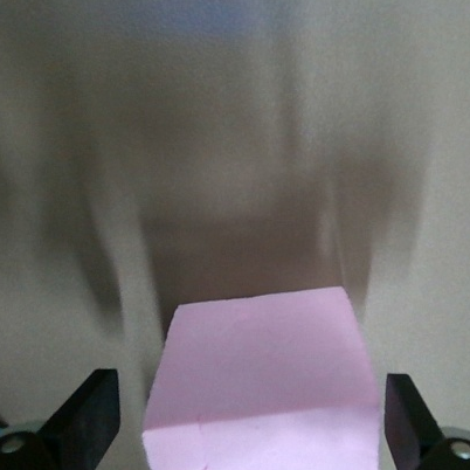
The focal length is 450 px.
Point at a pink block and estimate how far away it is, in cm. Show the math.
Pixel: (263, 409)
Edges: (151, 394), (378, 394)
Apparent span = 378 - 151 = 227 px
Real span: about 6.1 cm
Depth = focal length * real span / apparent span = 450 * 6.1 / 227 = 12.1 cm
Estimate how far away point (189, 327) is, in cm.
15.4
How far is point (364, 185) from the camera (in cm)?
15.5
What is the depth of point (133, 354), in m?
0.177
